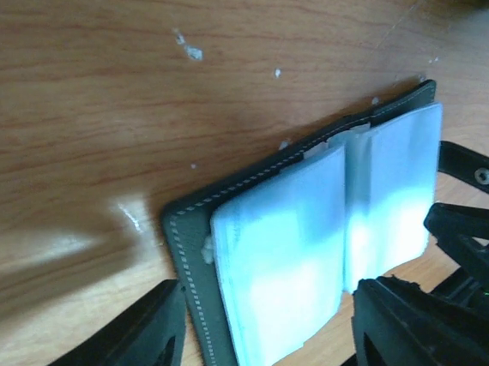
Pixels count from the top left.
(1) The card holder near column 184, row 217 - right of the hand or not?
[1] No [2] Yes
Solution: [1] No
